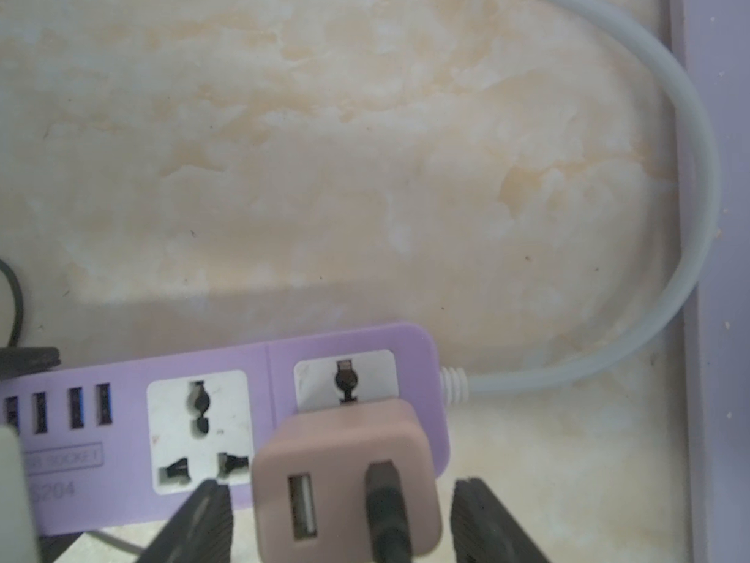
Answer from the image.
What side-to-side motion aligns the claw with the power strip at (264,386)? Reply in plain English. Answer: Best guess: 25 millimetres left.
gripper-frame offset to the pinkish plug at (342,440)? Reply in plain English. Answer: Move 0 millimetres left, 7 millimetres up and 3 millimetres forward.
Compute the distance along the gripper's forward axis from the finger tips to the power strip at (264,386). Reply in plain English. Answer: 33 millimetres ahead.
